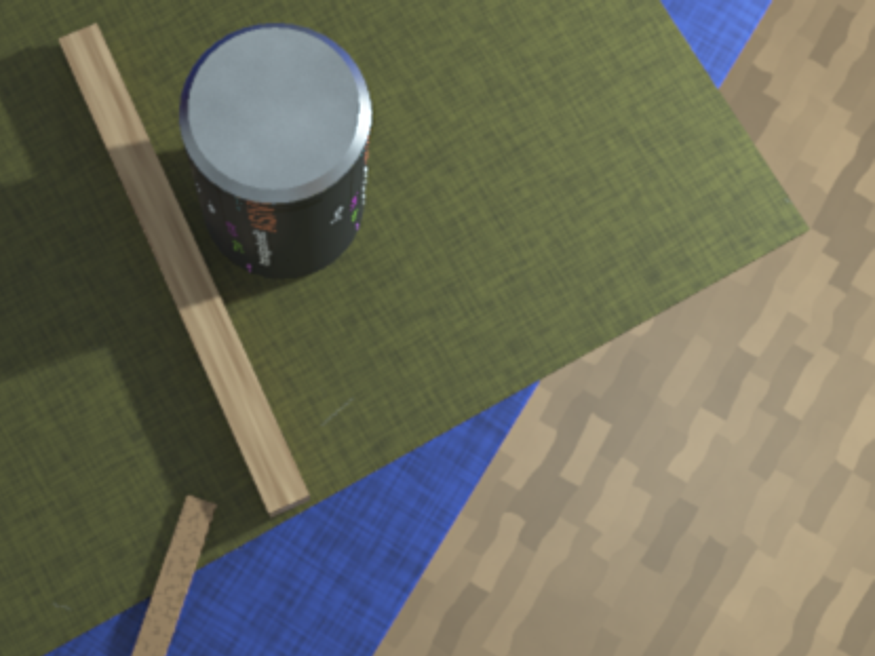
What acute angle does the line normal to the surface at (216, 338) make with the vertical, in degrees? 0°
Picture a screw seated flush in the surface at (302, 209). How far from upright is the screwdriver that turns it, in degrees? 89°
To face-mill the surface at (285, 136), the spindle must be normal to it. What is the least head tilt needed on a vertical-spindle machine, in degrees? 0°
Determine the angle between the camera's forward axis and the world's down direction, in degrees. 15°
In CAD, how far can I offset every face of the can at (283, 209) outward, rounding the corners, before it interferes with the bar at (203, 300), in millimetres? 8mm
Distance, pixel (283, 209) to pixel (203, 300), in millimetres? 90mm
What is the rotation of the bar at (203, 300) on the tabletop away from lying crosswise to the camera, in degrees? 65°
